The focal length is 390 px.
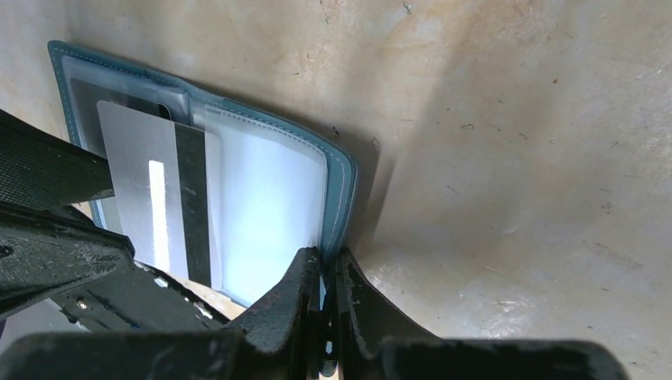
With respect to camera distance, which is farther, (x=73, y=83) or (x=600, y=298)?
(x=73, y=83)

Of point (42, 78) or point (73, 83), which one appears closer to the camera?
point (73, 83)

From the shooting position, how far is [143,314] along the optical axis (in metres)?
0.251

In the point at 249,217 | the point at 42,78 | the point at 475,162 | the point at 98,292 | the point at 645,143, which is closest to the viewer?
the point at 645,143

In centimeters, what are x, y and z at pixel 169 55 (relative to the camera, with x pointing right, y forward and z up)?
(-6.4, 15.1, 5.2)

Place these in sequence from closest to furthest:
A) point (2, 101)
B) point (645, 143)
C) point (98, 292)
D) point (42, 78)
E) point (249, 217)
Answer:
point (645, 143) < point (249, 217) < point (42, 78) < point (2, 101) < point (98, 292)

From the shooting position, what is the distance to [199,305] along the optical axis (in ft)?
0.716

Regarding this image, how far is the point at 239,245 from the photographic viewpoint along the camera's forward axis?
0.167 meters

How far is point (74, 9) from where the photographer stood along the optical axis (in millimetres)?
166

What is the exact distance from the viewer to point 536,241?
0.369ft

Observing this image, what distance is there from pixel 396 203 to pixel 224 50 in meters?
0.080

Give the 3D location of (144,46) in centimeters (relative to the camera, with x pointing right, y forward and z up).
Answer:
(-7.6, 15.6, 5.7)

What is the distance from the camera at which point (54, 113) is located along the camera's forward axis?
207mm

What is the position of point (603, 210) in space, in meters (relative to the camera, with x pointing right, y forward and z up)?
(0.070, 0.101, -0.005)

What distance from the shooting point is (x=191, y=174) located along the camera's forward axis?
0.518 ft

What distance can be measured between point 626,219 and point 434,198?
0.165ft

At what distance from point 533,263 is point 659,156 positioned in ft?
0.139

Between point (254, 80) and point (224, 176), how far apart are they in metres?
0.039

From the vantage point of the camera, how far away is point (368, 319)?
0.080 metres

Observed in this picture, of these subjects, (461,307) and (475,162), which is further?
(461,307)

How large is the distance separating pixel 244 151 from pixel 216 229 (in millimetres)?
44

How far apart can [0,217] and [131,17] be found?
0.282 feet

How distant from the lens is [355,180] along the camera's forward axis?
0.131m
